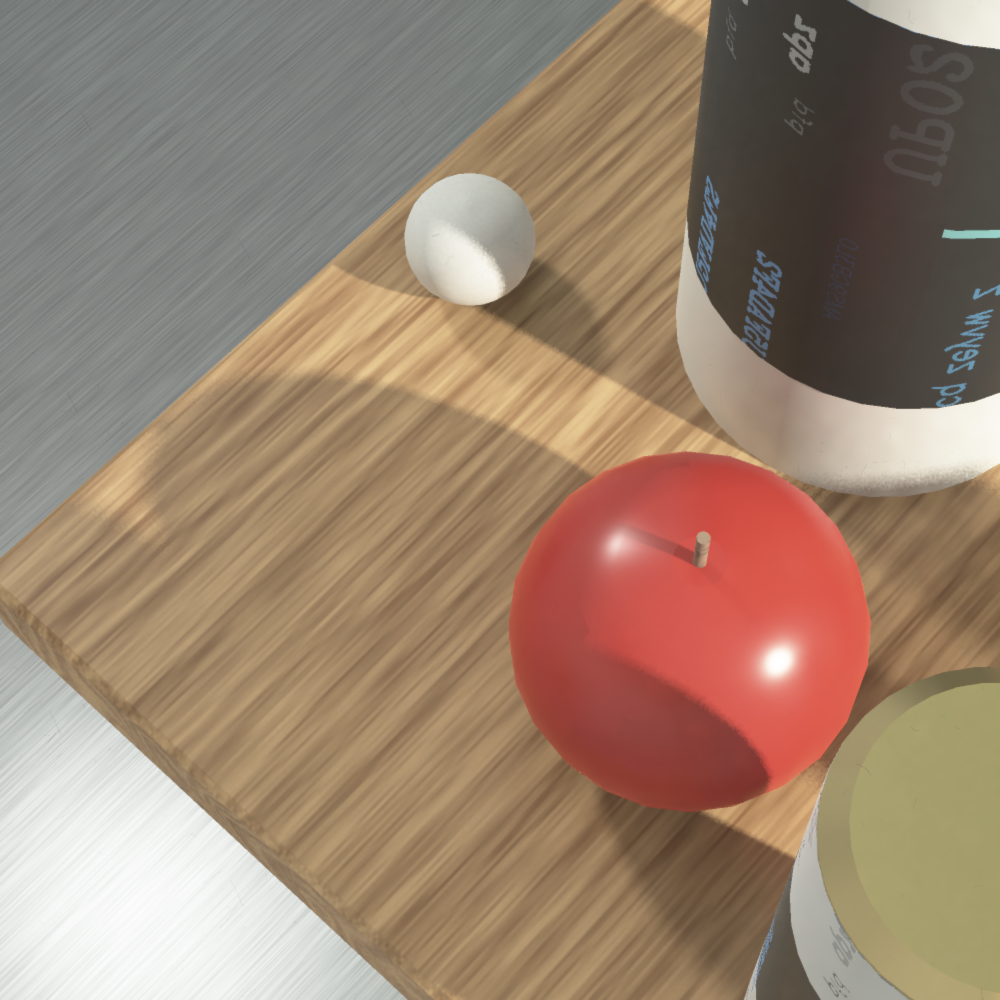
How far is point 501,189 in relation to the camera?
481 millimetres

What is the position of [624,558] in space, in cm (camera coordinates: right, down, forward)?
(2.3, 1.1, 40.1)

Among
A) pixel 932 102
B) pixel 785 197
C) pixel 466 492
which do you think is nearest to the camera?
pixel 932 102

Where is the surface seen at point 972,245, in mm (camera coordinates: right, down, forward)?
(83, -45, 385)

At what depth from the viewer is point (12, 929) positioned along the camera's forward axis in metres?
1.39

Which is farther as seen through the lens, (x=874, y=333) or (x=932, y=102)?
(x=874, y=333)

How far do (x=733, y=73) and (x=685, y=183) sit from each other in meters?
0.12

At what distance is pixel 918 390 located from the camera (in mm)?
433

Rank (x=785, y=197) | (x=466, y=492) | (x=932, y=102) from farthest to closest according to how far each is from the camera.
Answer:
(x=466, y=492) → (x=785, y=197) → (x=932, y=102)

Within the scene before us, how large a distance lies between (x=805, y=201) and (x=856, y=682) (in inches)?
3.61

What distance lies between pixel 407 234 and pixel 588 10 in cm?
126.5

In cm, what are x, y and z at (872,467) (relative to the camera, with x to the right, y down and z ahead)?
(7.9, -0.7, 46.3)

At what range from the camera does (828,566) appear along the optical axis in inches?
16.02

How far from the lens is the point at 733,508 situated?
0.41 meters

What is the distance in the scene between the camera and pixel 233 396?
19.22 inches

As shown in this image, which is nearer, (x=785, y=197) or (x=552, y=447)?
(x=785, y=197)

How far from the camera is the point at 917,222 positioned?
381mm

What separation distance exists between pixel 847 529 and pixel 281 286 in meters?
1.16

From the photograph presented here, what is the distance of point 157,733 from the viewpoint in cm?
45.4

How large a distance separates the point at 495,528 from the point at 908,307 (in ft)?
0.36

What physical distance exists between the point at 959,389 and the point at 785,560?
60 mm

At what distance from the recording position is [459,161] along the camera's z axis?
51.5 cm
